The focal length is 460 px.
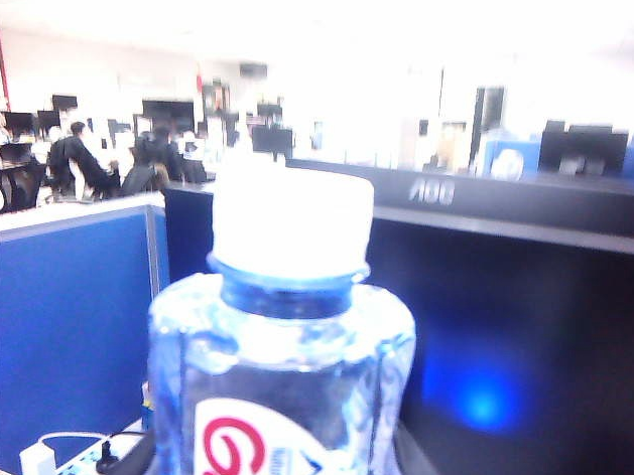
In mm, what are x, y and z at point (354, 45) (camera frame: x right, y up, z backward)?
(395, 2033, -4856)

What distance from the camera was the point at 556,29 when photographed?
14.263 ft

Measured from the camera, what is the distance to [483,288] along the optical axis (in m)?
0.471

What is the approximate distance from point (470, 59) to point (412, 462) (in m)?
5.175

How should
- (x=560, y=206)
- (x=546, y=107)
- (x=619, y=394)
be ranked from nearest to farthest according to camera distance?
(x=619, y=394), (x=560, y=206), (x=546, y=107)

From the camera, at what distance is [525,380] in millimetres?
470

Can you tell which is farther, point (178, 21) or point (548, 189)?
point (178, 21)

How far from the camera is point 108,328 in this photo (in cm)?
85.9

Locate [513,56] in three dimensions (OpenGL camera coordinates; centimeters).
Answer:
(194.6, 179.1, -452.9)

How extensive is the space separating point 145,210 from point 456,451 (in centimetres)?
67.4

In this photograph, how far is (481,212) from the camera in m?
0.653

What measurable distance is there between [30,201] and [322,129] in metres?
2.847

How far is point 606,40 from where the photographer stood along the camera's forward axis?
4239mm

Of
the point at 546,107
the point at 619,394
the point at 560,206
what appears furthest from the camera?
the point at 546,107

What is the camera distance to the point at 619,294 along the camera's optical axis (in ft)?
1.352

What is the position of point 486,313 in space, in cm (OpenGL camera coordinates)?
(17.6, -7.9, -47.4)

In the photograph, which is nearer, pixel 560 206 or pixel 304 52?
pixel 560 206

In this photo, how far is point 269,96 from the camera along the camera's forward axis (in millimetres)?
5168

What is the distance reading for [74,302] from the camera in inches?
31.67

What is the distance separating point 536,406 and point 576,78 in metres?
4.809

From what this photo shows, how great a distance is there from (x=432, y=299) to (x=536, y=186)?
0.244 metres

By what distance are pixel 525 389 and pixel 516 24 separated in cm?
487.1

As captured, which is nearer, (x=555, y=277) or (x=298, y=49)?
(x=555, y=277)
